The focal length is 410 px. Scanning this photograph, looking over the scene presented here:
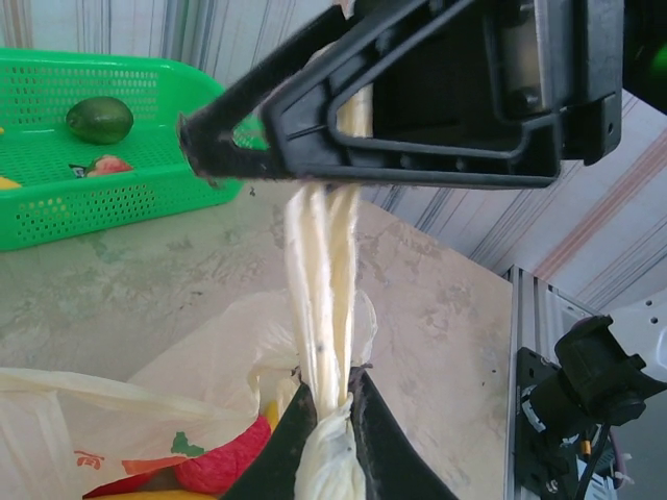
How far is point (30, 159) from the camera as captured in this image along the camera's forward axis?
48.5 centimetres

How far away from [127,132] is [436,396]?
1.736 ft

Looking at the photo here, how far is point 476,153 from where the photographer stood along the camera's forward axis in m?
0.111

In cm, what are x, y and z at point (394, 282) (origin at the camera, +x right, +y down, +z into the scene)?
(9.2, 5.0, 57.6)

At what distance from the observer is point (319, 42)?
4.49 inches

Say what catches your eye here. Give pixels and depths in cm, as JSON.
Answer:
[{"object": "small red fruit", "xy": [107, 166], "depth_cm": 44.9}, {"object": "avocado", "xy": [99, 119], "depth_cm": 51.9}]

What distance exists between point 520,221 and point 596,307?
0.702 feet

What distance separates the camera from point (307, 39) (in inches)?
4.44

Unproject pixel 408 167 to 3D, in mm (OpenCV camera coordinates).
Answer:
(21, -21, 108)

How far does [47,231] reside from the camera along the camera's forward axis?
1.303 feet

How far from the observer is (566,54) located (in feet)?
0.347

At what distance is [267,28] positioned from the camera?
69.7 cm

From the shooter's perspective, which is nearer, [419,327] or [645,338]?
[645,338]

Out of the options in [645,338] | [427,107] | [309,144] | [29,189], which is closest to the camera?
[309,144]

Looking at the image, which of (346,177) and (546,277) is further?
(546,277)

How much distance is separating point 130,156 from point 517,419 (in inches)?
23.51

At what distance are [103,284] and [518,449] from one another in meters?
0.470

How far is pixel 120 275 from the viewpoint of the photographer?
1.378 ft
